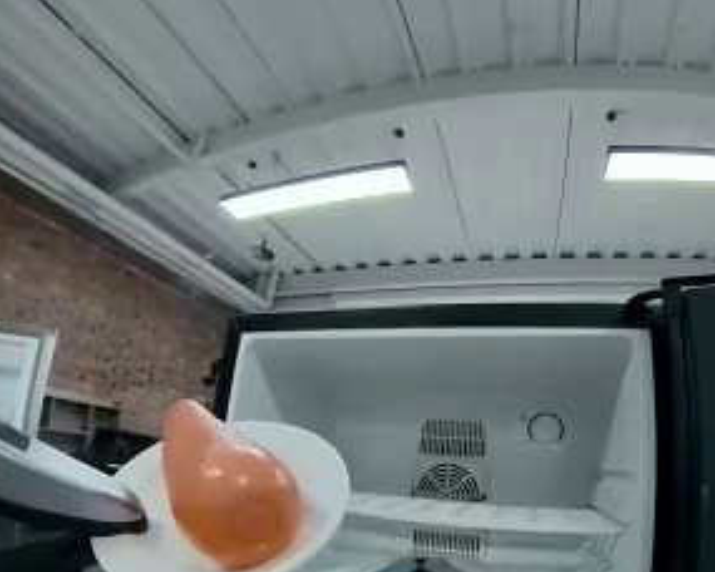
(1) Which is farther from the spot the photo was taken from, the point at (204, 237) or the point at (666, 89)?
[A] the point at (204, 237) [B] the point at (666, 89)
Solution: A
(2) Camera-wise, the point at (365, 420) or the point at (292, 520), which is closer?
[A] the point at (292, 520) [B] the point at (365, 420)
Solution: A
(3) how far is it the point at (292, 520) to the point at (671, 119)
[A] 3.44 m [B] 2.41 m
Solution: B
